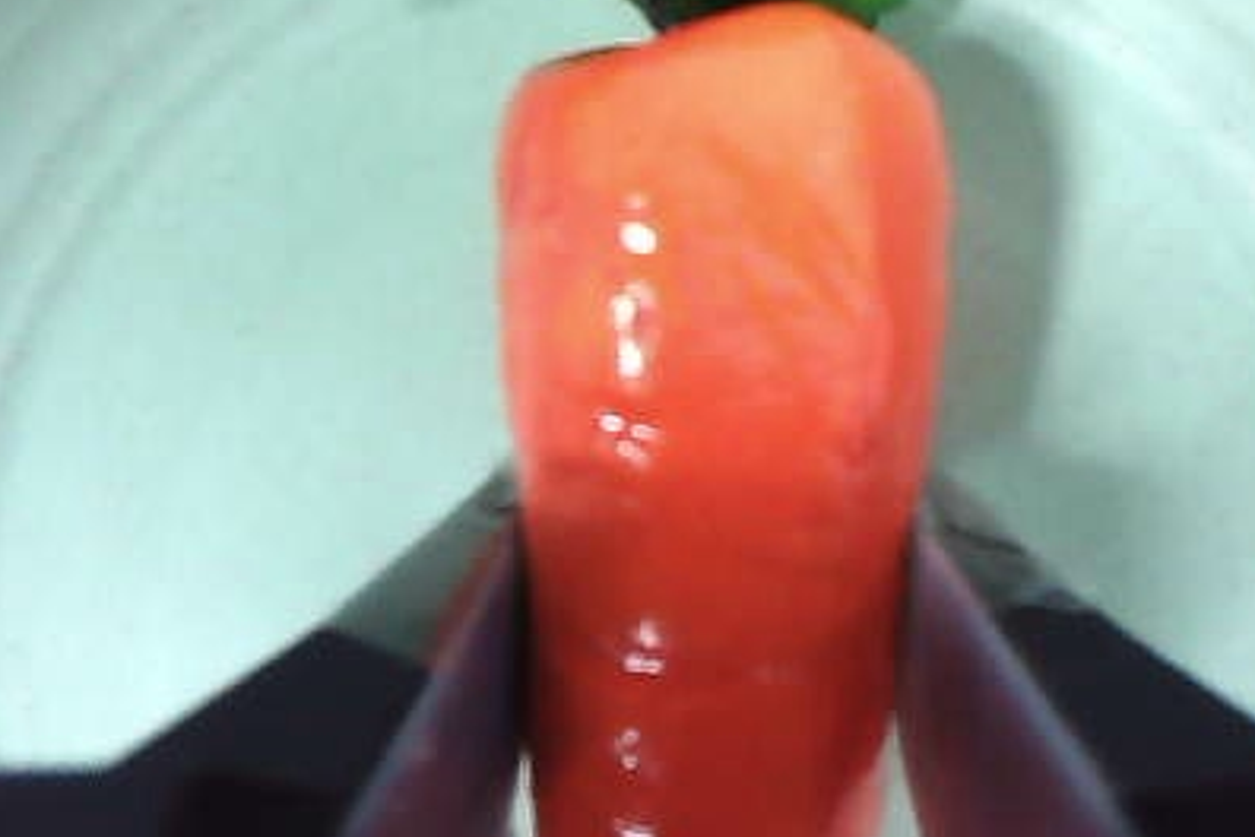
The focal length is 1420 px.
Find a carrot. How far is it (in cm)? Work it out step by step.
Location: (730, 182)
Opposite edges: (524, 496), (917, 496)
Apparent size = 917 − 524 = 393 px
Actual size ≈ 3.1 cm
Distance = focal length × actual size / apparent size = 1420 × 3.1 / 393 = 11.2 cm
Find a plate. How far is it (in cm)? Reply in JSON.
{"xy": [90, 309], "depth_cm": 16.2}
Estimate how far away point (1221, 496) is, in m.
0.133
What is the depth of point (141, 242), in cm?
16.2
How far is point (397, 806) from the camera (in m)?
0.086
